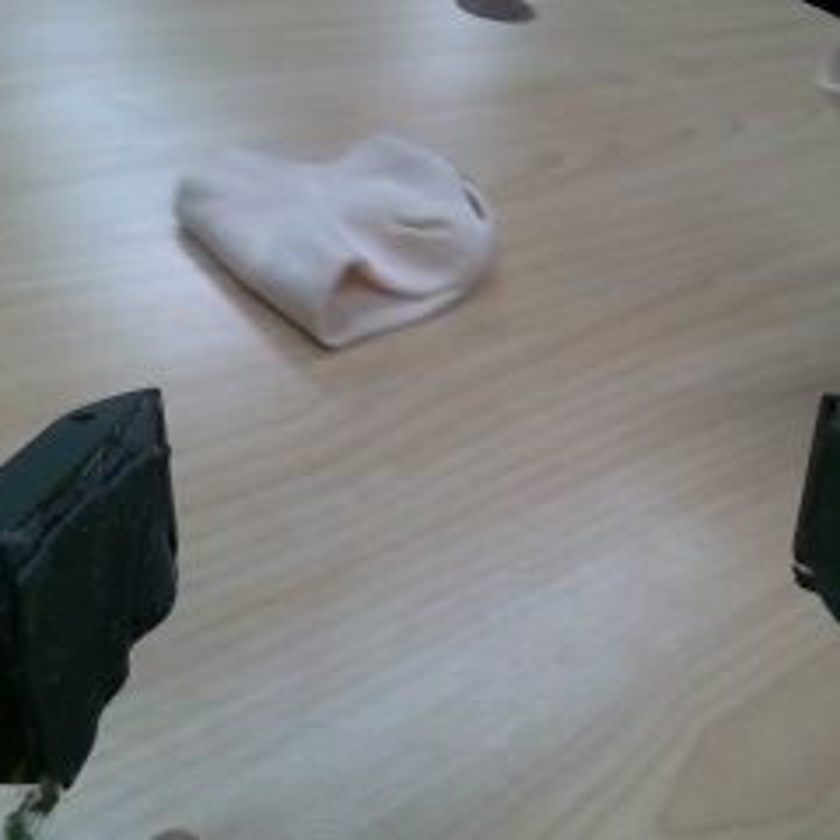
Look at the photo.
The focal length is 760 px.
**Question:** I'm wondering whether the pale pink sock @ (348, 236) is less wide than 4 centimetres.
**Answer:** No

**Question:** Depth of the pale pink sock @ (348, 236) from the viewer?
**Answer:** ~23.7 centimetres

